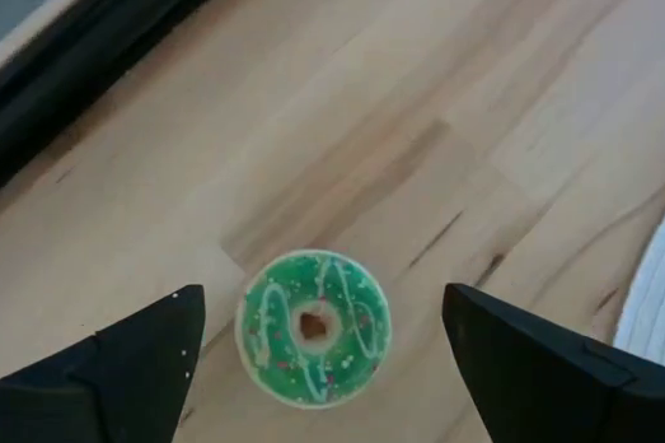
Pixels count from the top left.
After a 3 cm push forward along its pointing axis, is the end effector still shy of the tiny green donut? no
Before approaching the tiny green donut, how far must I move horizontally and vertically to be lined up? left: 0.3 cm, down: 1.5 cm
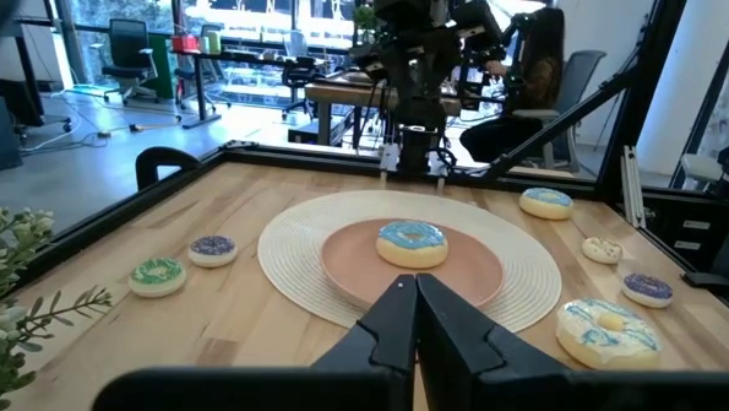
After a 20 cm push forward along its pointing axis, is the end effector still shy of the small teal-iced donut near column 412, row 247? yes
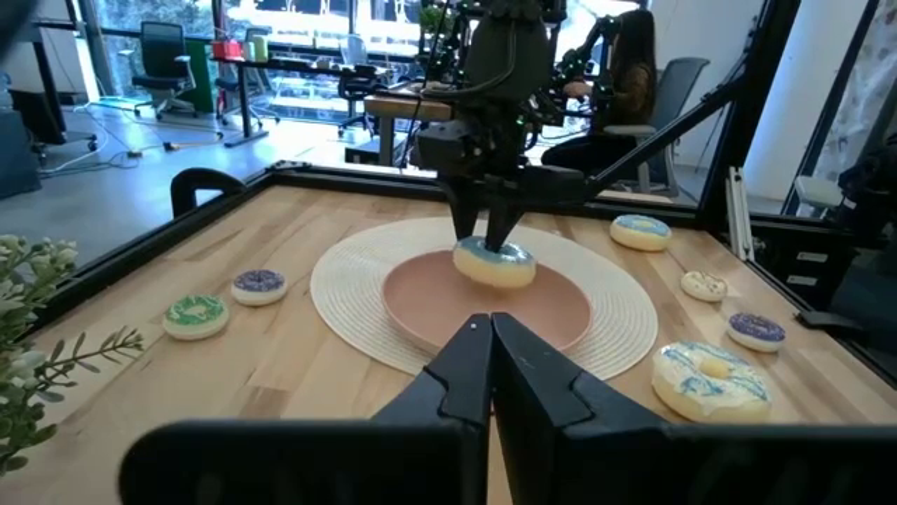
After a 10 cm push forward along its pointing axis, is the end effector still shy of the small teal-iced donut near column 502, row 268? yes
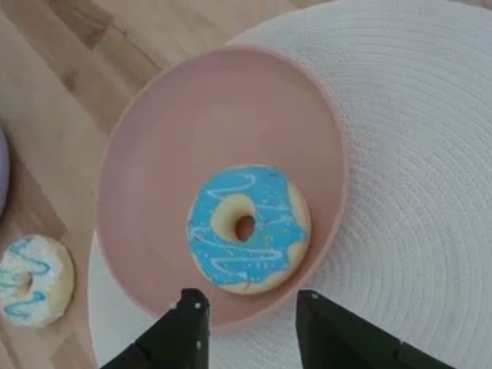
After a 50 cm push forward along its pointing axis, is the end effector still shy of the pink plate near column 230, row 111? no
